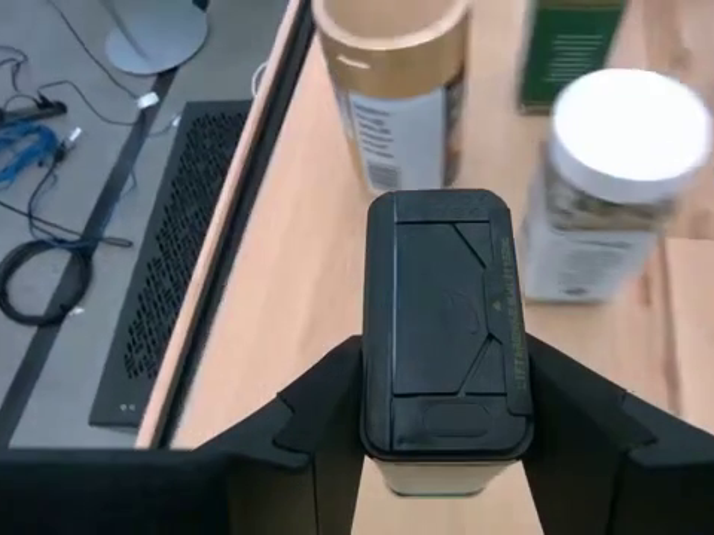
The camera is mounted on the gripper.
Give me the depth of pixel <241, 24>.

193.8 cm

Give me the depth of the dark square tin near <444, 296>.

9.3 cm

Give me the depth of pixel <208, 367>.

24.1 cm

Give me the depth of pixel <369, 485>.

33.8 cm

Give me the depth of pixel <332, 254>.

25.7 cm

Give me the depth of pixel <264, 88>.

52.6 cm

